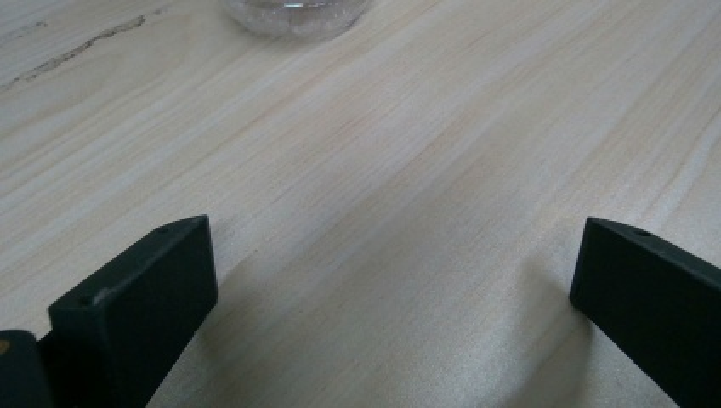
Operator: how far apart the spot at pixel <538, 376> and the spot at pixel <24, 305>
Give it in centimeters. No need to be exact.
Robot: 14
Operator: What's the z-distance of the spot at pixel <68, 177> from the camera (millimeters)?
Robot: 118
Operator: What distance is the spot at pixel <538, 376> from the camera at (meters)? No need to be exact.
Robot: 0.09
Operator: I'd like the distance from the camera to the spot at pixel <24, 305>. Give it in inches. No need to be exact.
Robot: 4
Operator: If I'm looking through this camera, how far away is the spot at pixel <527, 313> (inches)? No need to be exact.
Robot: 4
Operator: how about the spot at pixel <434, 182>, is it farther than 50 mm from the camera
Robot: yes
